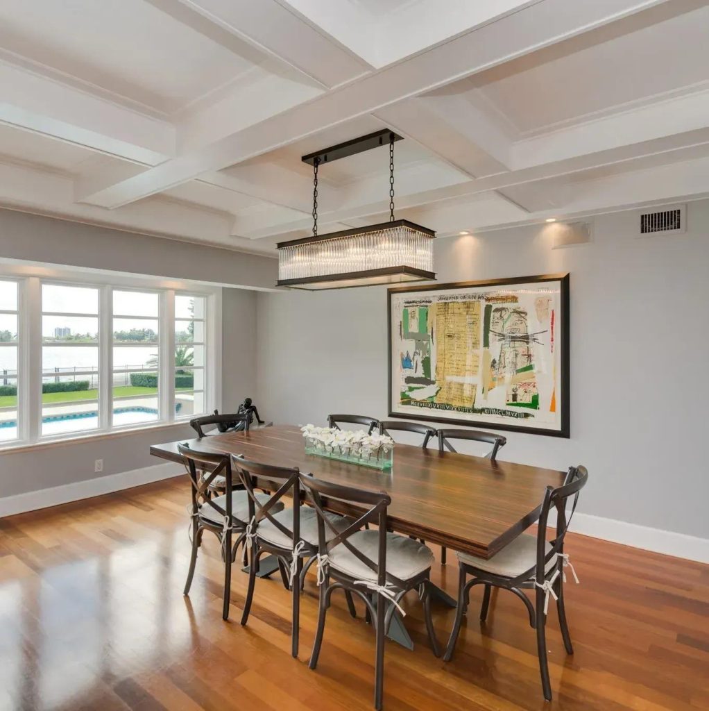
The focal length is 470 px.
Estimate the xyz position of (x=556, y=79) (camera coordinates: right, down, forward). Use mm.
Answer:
(937, -1283, 2201)

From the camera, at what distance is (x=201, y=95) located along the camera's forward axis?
2.37 metres

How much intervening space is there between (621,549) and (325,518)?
2645 mm

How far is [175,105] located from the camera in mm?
2500

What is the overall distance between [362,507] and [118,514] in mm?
3099

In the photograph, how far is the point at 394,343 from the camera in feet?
15.7

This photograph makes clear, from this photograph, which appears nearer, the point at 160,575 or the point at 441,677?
the point at 441,677

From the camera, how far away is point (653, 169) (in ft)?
10.7

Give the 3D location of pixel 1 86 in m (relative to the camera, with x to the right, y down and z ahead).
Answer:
(-1.50, -1.14, 2.00)

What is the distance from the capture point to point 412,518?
2.03m

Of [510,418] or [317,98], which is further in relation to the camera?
[510,418]

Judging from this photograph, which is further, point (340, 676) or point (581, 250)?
point (581, 250)

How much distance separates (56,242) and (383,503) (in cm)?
341

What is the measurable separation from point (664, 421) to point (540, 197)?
1.87 meters

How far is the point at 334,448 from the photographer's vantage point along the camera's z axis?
3.03m

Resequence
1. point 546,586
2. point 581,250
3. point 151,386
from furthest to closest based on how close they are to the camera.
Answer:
point 151,386, point 581,250, point 546,586

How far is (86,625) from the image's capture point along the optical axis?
257cm

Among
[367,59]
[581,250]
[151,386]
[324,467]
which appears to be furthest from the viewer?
[151,386]

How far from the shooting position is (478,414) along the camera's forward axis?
14.0 ft

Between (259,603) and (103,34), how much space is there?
9.65 ft

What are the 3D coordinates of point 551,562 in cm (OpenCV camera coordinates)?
(95, 100, 228)

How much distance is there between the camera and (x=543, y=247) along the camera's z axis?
3.96 metres

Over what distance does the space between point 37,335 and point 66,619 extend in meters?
2.87
